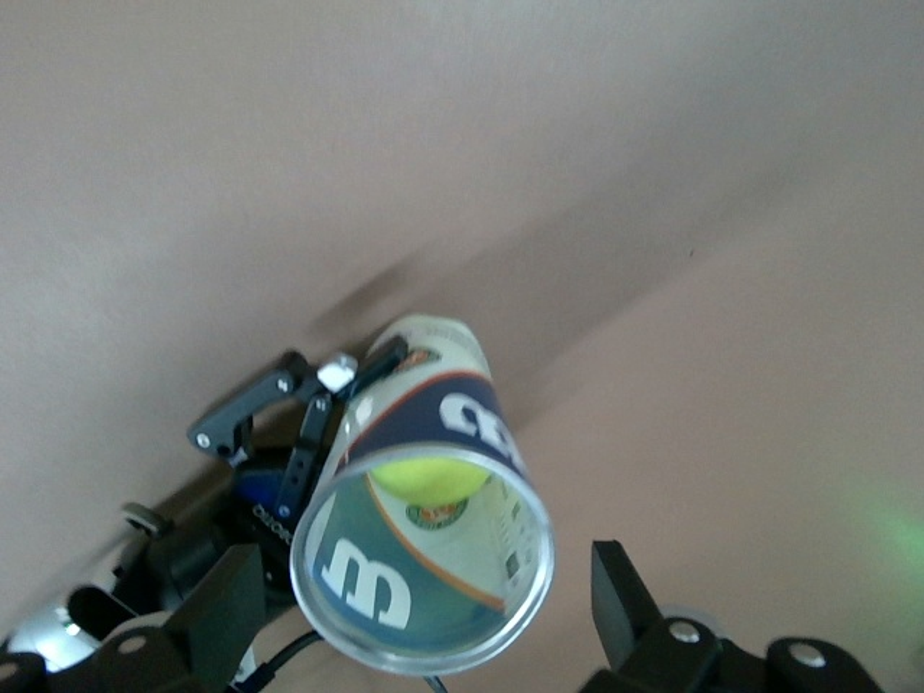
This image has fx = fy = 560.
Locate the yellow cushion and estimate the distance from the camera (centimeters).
There isn't a yellow cushion in this view.

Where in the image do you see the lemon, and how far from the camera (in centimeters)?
I can't find the lemon in this picture.

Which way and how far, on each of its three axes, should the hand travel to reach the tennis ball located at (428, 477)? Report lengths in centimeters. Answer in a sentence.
For the jaws to reach the tennis ball located at (428, 477), they need to travel 0.3 centimeters left, 0.7 centimeters up and 4.6 centimeters forward.

